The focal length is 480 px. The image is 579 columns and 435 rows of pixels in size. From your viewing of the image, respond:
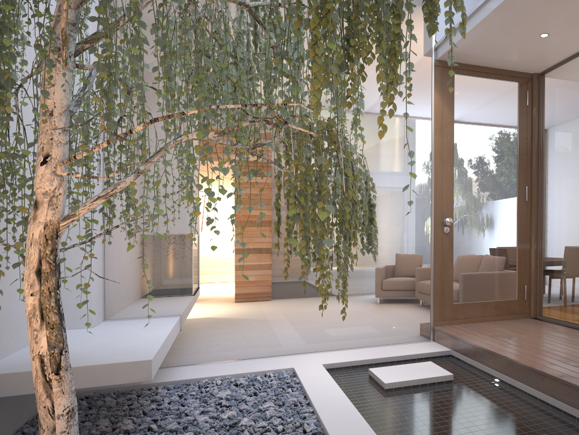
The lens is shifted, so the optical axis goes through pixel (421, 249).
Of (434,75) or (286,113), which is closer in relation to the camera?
(286,113)

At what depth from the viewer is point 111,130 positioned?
1.15m

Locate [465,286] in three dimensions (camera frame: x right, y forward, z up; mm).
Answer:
(412, 4554, -350)

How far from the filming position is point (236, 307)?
3775mm

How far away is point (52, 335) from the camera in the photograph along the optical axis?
1.40 metres

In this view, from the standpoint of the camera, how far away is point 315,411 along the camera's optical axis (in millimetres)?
2683

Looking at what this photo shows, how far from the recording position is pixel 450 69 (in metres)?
4.44

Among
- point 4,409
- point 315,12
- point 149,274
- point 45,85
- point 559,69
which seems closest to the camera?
point 315,12

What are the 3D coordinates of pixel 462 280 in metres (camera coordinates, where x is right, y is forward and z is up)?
(0.38, 4.54, -0.29)

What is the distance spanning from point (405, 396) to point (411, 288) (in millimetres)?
1447

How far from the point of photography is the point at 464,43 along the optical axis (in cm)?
403

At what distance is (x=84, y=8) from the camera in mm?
1211

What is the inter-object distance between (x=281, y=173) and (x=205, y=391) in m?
2.17

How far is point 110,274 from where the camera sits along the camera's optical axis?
3.45 m

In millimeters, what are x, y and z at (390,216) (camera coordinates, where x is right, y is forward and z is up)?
(-300, 4249, 295)

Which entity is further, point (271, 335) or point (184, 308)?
point (271, 335)

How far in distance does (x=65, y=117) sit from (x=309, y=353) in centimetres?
288

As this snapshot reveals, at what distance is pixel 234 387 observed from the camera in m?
3.19

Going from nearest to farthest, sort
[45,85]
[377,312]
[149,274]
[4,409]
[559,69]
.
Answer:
1. [45,85]
2. [4,409]
3. [149,274]
4. [377,312]
5. [559,69]

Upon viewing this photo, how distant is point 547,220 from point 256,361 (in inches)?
115

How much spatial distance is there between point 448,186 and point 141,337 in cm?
273

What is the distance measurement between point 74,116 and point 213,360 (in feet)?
7.23

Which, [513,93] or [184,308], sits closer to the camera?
[184,308]
